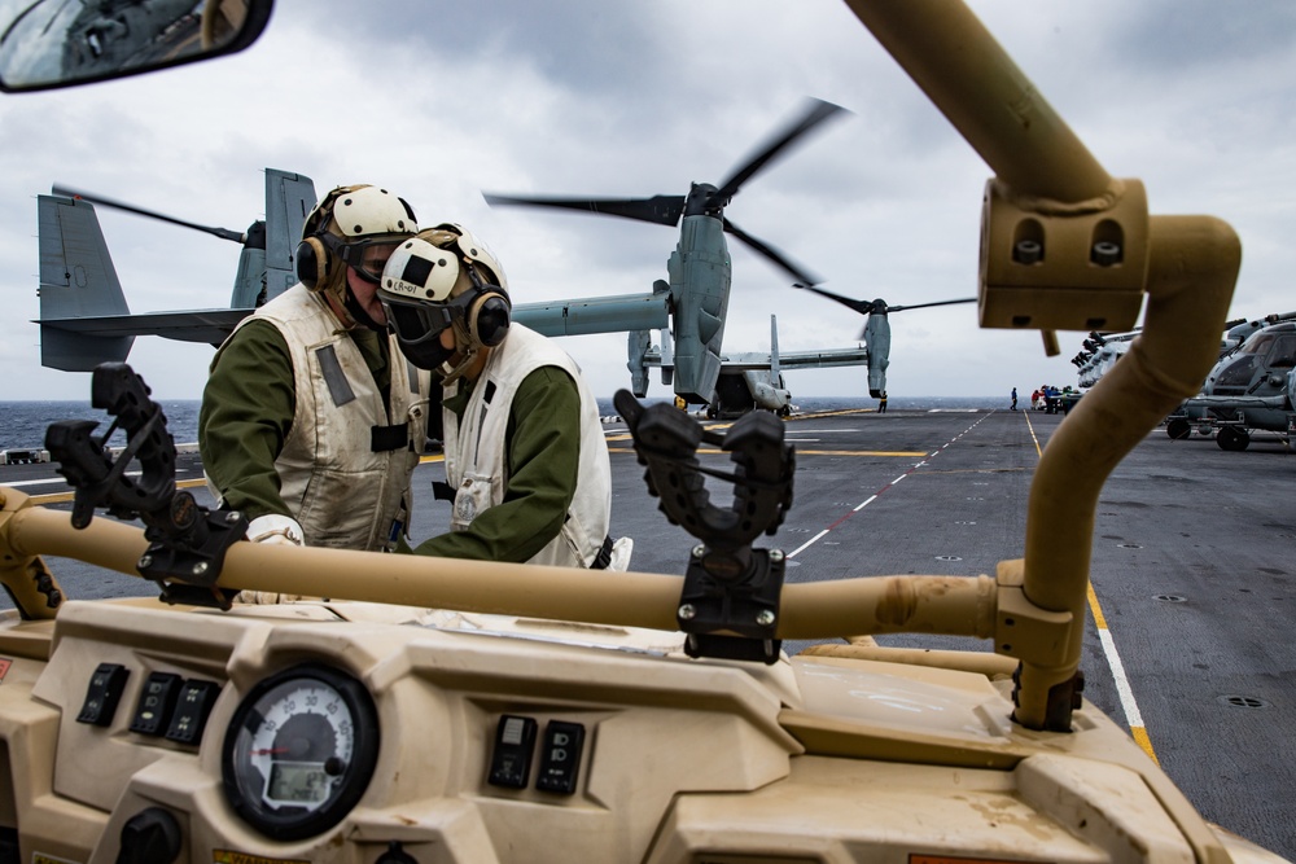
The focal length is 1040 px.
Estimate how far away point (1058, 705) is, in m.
1.335
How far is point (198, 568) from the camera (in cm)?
139.6
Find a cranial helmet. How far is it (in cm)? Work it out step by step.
Pixel: (445, 298)
Edges: (436, 227), (455, 378)
Span in pixels = sqrt((455 - 436)^2 + (378 - 227)^2) = 152 px
Actual span: about 28.4 cm
Depth = focal length * actual span / span in pixels = 1040 * 28.4 / 152 = 194.3 cm
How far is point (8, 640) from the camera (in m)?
1.576
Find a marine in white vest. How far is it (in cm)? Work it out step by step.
Pixel: (320, 393)
Edges: (297, 543), (354, 188)
Span in pixels = sqrt((354 - 297)^2 + (543 - 188)^2) = 360 px
Actual span: about 73.3 cm
Depth = focal length * actual span / span in pixels = 1040 * 73.3 / 360 = 211.8 cm
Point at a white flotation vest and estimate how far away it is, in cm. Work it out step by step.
Pixel: (345, 432)
Edges: (303, 286), (371, 548)
Span in pixels = sqrt((371 - 303)^2 + (548 - 286)^2) = 271 px
Actual span: about 55.4 cm
Depth = focal length * actual span / span in pixels = 1040 * 55.4 / 271 = 212.6 cm
